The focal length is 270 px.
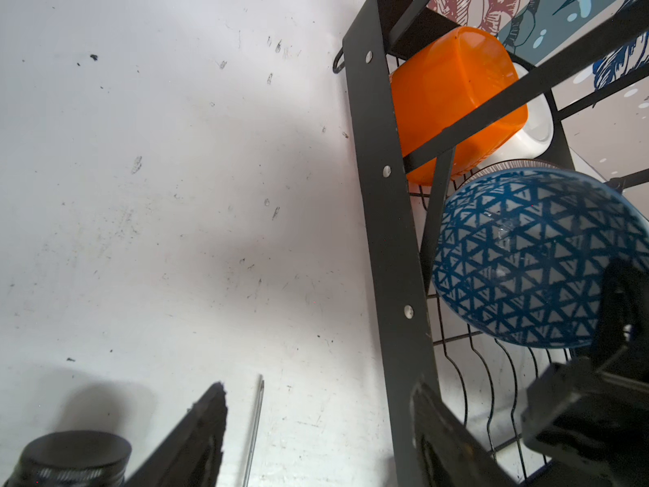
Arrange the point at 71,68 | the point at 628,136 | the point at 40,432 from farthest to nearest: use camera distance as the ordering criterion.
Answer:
the point at 628,136, the point at 71,68, the point at 40,432

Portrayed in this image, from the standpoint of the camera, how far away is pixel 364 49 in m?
0.232

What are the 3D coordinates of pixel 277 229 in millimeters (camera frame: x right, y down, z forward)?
(-38, -11, 218)

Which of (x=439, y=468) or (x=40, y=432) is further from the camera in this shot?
(x=40, y=432)

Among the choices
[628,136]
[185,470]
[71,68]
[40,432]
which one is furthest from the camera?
[628,136]

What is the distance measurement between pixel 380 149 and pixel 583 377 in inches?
6.50

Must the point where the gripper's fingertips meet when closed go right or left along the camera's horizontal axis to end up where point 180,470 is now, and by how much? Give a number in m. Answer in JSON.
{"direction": "left", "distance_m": 0.031}

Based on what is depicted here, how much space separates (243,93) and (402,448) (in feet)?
0.918

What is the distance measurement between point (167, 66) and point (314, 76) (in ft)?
0.431

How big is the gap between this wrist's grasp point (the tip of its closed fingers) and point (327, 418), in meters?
0.134

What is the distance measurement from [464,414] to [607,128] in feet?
1.910

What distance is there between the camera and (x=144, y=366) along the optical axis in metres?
0.162

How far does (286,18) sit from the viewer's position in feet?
0.869

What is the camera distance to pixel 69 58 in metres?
0.174

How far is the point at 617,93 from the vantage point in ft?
1.526

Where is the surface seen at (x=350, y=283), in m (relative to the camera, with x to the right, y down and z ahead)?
(0.022, 0.032, 0.239)

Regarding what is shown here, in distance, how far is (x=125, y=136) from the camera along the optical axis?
0.180 m

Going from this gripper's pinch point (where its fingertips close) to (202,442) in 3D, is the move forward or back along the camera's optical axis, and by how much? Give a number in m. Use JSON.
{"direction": "back", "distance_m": 0.019}

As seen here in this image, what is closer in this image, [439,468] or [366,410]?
[439,468]

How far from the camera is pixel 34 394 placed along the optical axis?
0.139 meters

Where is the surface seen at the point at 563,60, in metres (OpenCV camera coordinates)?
(0.099, -0.071, 0.115)

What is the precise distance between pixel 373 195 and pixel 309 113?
10.2 centimetres

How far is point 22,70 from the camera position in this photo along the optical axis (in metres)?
0.161

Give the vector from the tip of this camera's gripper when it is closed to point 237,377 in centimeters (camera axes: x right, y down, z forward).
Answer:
(-5.5, 3.5, 8.9)

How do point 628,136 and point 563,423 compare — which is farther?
point 628,136

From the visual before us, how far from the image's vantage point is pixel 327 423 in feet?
0.677

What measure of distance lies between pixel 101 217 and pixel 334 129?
0.200 m
